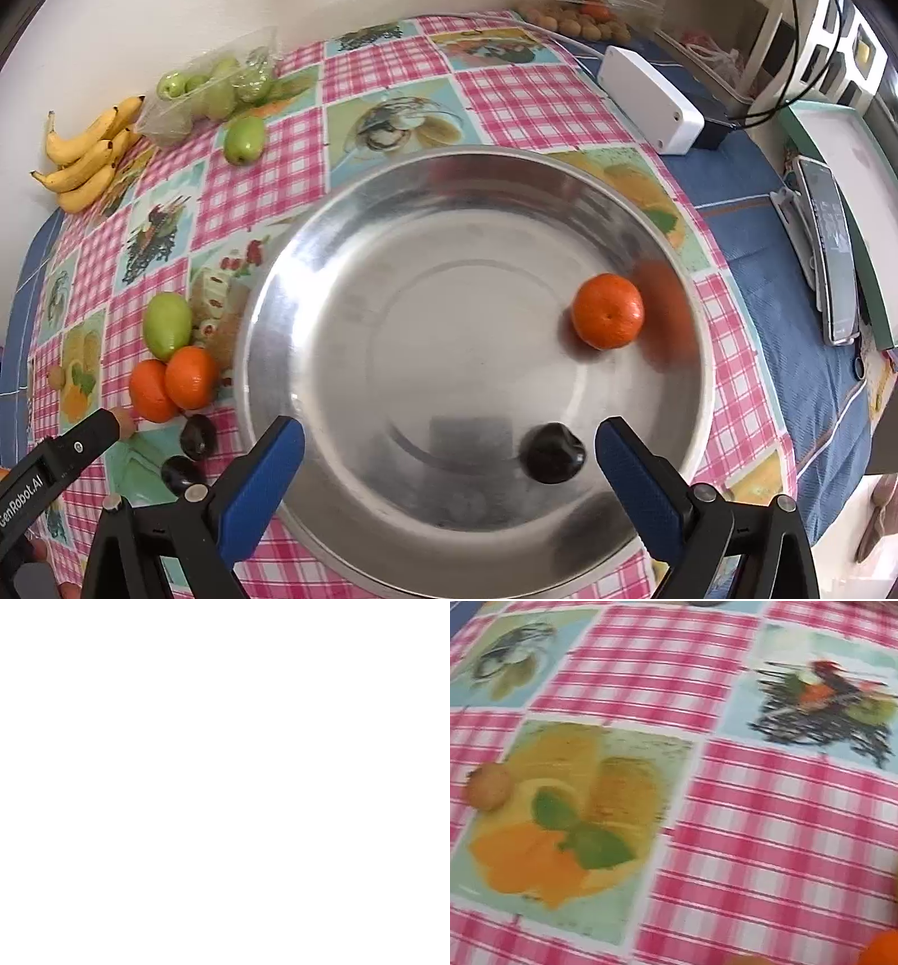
Prompt: Could you estimate how far the surface at 886,694 is from the camera? Answer in a sentence.
Response: It's roughly 0.238 metres from the lens.

Prompt: Tell me if the surface at 565,934 is beyond 0.3 metres from the camera. (yes/no)
Response: no

Prompt: Need depth of the surface at 755,778 from the camera. Answer in a sentence.
Response: I'd estimate 0.207 metres.

Prompt: Compute the depth of the surface at 752,875 in camera coordinates. Tell me briefly.
Response: Looks like 0.177 metres.

Prompt: Checking: how far is the surface at 654,776 from my camera right now? Tell me briefly.
Response: Roughly 0.215 metres.

Prompt: Distance of the surface at 557,751 from the lens? Answer in a sentence.
Response: The camera is 0.235 metres from the surface at 557,751.

Prompt: What's the camera's distance to the surface at 614,657? Tell me briefly.
Response: 0.280 metres.

